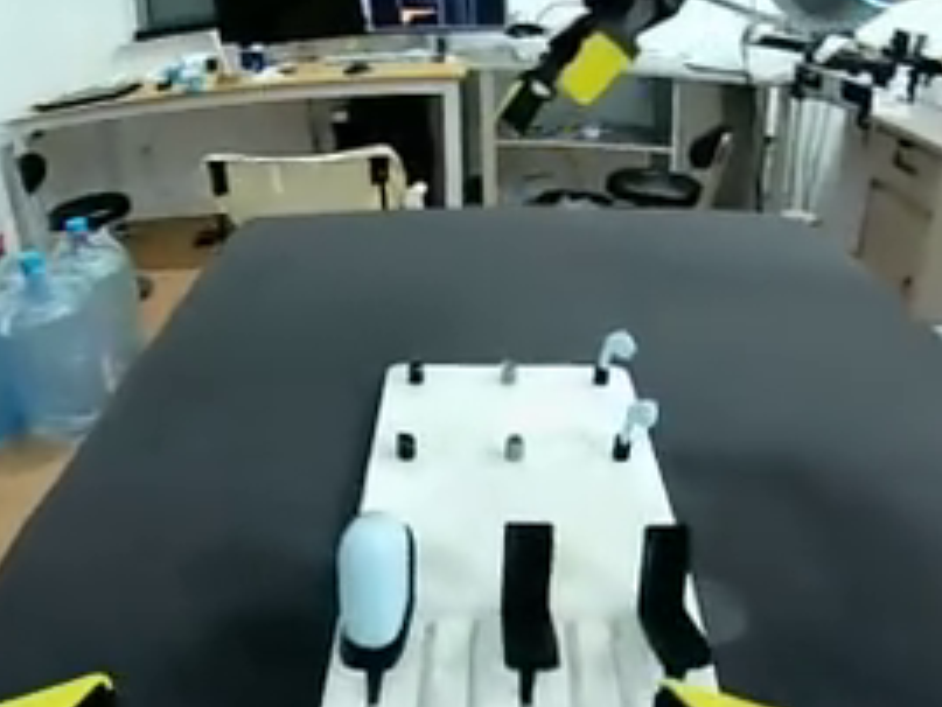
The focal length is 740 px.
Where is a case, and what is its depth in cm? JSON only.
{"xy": [379, 582], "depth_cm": 26.4}
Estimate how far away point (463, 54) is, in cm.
235.5
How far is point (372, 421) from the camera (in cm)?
45.1
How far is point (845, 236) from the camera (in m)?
1.91
